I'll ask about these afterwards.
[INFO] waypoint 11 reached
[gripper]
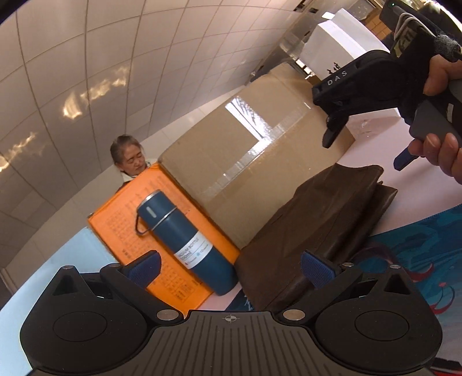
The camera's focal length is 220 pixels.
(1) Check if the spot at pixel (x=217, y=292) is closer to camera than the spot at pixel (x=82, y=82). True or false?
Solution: true
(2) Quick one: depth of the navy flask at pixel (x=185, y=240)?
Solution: It's roughly 376 mm from the lens.
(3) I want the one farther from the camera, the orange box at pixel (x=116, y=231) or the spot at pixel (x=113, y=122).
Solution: It would be the spot at pixel (x=113, y=122).
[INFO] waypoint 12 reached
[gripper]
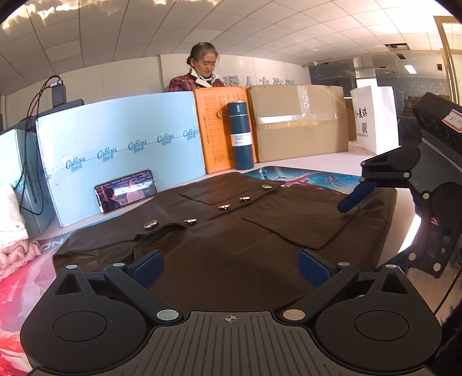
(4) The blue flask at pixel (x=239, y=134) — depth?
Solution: Depth: 648 mm.
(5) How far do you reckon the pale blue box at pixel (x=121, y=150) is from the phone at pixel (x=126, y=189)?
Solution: 100 mm or so.
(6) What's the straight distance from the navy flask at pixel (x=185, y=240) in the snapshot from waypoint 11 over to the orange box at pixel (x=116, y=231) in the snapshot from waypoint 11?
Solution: It's about 154 mm.
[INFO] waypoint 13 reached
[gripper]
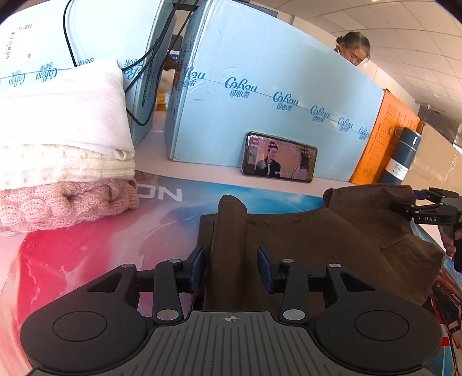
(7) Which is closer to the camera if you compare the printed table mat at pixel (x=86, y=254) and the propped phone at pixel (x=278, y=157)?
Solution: That's the printed table mat.
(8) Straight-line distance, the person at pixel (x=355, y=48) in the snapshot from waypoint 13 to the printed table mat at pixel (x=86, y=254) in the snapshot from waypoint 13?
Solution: approx 1407 mm
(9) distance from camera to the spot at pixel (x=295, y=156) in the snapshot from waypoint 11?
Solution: Looks like 472 mm.
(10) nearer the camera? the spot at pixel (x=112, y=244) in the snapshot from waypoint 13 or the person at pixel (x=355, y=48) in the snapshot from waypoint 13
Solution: The spot at pixel (x=112, y=244) in the snapshot from waypoint 13 is closest.
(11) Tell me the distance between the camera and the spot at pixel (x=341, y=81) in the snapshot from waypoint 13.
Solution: The camera is 341 mm from the spot at pixel (x=341, y=81) in the snapshot from waypoint 13.
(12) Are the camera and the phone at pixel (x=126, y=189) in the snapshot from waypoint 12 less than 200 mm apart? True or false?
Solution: false
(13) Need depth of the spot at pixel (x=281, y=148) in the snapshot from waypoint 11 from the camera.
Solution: The camera is 467 mm from the spot at pixel (x=281, y=148) in the snapshot from waypoint 11.
